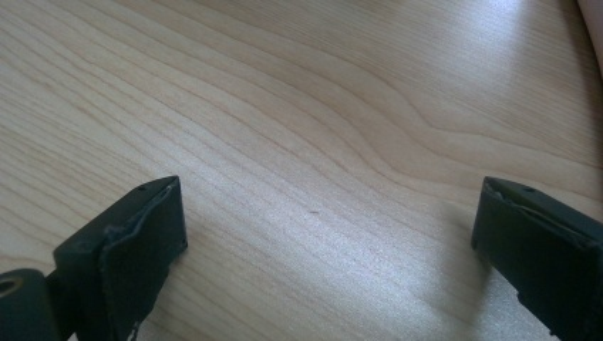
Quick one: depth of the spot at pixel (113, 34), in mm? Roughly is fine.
136 mm
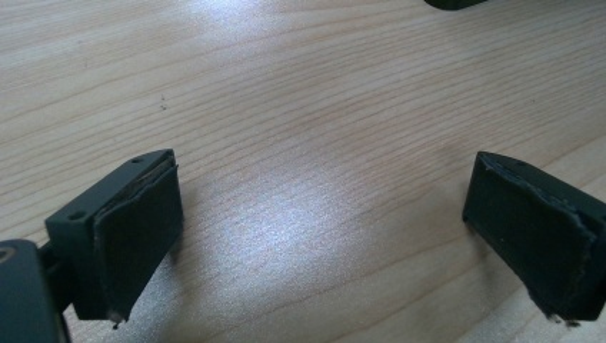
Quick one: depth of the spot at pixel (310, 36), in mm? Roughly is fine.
126 mm
